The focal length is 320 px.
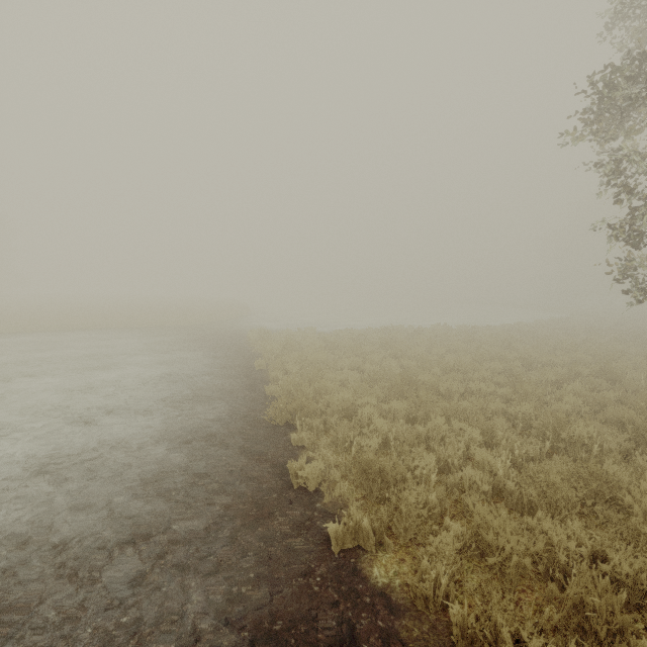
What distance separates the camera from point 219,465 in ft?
17.5

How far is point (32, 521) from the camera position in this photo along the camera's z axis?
13.3 ft

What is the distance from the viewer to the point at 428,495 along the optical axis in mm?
4059

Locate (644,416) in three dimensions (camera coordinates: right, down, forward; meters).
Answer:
(6.69, 1.93, 6.74)

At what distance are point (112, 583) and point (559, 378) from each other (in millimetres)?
10453

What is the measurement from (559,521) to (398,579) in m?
2.23

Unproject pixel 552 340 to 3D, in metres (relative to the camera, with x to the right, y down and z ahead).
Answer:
(12.00, 0.87, 16.95)

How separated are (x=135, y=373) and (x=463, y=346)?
1238 centimetres

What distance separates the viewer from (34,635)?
2.76 m

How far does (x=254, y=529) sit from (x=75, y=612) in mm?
1739

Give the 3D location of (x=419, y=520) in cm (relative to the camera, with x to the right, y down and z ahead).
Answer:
(108, 223, 367)

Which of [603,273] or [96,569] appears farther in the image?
[603,273]

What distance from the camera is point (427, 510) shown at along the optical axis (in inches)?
156

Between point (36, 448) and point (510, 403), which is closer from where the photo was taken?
point (36, 448)

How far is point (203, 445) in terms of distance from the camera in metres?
5.99

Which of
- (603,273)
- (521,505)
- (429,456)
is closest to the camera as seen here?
(521,505)

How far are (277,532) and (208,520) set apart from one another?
917 millimetres

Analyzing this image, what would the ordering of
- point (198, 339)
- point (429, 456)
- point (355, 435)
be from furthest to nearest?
point (198, 339) → point (355, 435) → point (429, 456)

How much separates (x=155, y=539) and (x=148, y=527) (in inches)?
10.2

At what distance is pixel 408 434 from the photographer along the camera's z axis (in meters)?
5.47

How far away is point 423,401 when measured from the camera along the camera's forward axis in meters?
6.71

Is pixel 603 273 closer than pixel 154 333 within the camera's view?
No
